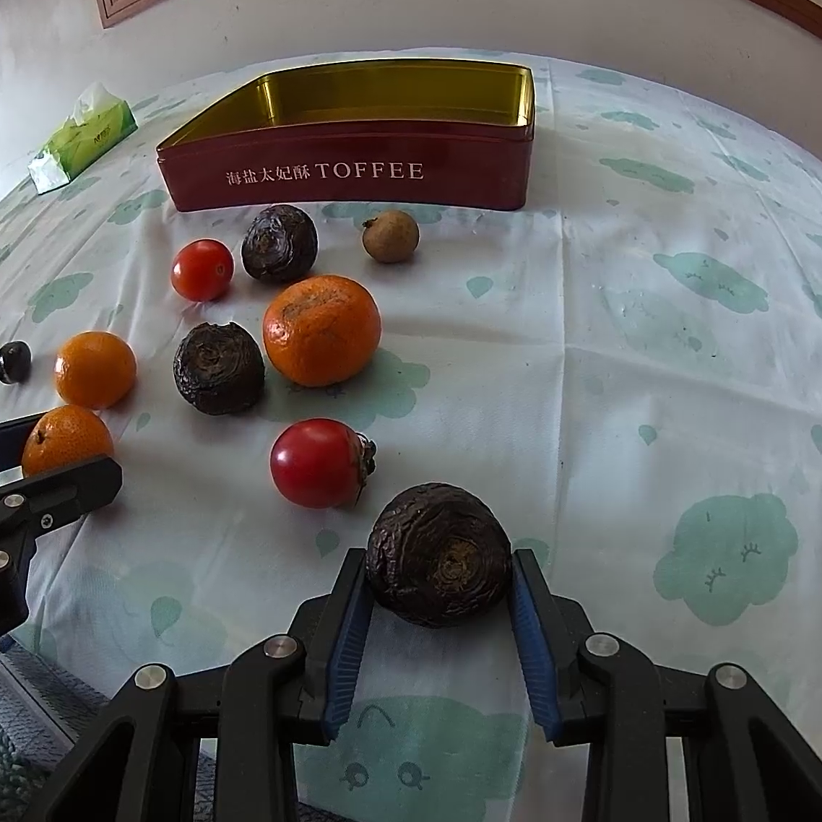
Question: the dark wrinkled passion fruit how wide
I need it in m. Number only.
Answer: 0.037

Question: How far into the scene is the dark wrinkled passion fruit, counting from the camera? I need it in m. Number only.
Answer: 0.106

